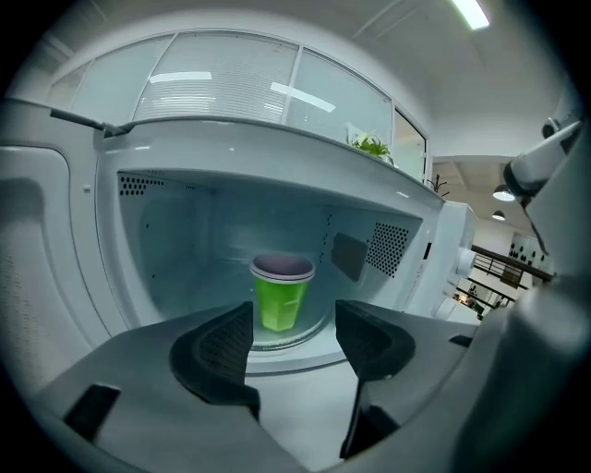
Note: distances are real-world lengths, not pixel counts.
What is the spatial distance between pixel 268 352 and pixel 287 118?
117.8cm

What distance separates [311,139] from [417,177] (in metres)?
2.321

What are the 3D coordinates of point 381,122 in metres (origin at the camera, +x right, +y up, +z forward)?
(0.902, 1.146, 1.067)

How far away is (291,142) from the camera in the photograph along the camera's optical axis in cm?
6.9

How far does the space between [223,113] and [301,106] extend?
1.815 ft

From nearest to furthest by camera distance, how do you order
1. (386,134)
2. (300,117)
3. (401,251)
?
(401,251)
(300,117)
(386,134)

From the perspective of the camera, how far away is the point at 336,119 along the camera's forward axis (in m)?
0.927

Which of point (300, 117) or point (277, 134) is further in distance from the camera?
point (300, 117)

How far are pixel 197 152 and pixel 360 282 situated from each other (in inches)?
10.64

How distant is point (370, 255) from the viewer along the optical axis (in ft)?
0.702

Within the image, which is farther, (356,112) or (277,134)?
(356,112)

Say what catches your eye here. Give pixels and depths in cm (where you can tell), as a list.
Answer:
- white microwave (231, 156): 6.5 cm
- green cup (280, 298)

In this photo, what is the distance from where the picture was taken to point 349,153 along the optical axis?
7.8 centimetres

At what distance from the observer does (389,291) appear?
0.546 ft

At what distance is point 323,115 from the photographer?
34.97 inches

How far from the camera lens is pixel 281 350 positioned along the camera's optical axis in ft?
0.477

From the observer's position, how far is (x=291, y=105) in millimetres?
802

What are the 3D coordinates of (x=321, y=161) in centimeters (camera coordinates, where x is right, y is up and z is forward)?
(1.6, 4.3, 7.6)
